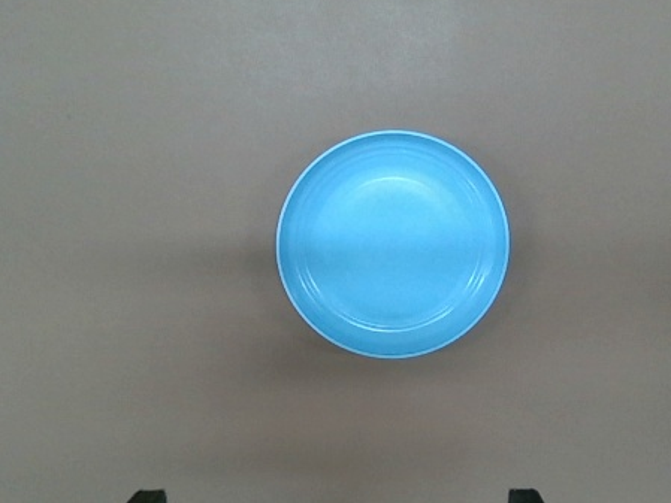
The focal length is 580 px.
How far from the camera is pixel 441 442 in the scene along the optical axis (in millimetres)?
554

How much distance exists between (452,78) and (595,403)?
13.25 inches

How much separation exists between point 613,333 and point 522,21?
0.29m

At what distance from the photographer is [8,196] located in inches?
20.34

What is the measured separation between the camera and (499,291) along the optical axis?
520mm

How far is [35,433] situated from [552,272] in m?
0.51

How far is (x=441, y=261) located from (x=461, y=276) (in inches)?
0.87

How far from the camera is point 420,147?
48.2cm

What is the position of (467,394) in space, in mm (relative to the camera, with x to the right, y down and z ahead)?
(126, 138, 542)

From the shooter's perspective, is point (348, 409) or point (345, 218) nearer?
point (345, 218)

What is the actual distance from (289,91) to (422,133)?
0.381 ft

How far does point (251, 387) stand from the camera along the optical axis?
547 mm

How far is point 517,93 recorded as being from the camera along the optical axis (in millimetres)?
484

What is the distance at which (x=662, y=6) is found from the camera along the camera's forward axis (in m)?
0.47

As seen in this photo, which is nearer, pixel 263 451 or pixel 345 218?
pixel 345 218

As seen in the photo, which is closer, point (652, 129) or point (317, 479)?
point (652, 129)

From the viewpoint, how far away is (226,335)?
53.7 centimetres

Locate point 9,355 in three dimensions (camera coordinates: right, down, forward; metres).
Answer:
(-0.300, 0.097, 0.548)

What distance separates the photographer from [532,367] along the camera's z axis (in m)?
0.54

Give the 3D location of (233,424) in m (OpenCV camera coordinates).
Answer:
(-0.097, 0.167, 0.556)

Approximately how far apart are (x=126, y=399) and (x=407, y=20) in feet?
1.39
